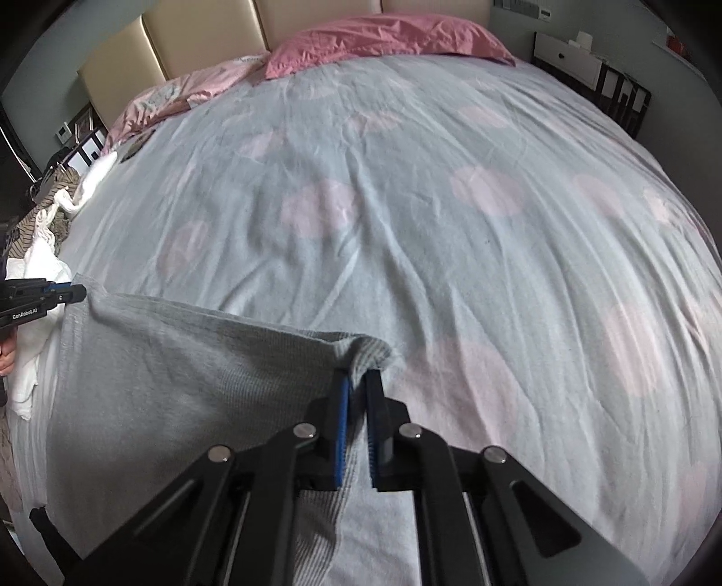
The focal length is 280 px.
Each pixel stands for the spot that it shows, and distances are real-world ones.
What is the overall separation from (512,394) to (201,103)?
917 millimetres

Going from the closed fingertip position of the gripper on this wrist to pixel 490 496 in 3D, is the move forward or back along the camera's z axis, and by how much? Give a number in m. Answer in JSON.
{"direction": "back", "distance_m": 0.077}

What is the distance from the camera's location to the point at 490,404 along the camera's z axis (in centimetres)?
13.3

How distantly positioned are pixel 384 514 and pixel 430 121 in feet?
1.263

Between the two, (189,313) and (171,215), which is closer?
(189,313)

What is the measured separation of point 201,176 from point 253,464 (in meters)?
0.368

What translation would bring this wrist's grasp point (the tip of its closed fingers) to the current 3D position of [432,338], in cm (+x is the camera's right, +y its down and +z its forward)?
(4.1, -1.6, 2.8)

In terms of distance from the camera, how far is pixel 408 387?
14.5 centimetres

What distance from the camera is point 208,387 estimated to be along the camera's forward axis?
6.28 inches

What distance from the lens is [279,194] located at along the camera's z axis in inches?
9.60

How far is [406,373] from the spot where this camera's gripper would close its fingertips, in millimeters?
32

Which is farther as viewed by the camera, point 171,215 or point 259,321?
point 171,215

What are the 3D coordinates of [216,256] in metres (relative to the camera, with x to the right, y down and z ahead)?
(-0.125, -0.041, 0.217)

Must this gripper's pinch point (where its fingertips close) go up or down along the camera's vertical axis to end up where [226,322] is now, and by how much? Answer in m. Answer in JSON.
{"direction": "up", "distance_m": 0.024}

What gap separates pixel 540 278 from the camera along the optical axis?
0.164 metres

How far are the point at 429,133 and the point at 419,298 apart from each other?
22.0cm

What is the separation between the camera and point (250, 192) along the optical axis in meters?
0.255

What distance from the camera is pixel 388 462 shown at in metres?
0.070

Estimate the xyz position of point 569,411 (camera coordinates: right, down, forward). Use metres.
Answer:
(0.124, 0.064, 0.121)

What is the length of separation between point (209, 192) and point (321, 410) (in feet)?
0.977

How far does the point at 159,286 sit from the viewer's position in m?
0.214

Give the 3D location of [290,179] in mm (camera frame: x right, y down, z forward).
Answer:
(-70, -125, 254)

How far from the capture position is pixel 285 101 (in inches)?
15.45

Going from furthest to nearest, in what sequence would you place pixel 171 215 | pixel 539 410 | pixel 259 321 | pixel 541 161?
pixel 171 215, pixel 541 161, pixel 259 321, pixel 539 410

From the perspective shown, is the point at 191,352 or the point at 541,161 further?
the point at 541,161

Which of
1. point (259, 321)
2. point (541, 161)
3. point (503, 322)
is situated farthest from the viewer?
point (541, 161)

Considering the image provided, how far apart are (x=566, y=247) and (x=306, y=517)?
0.843 feet
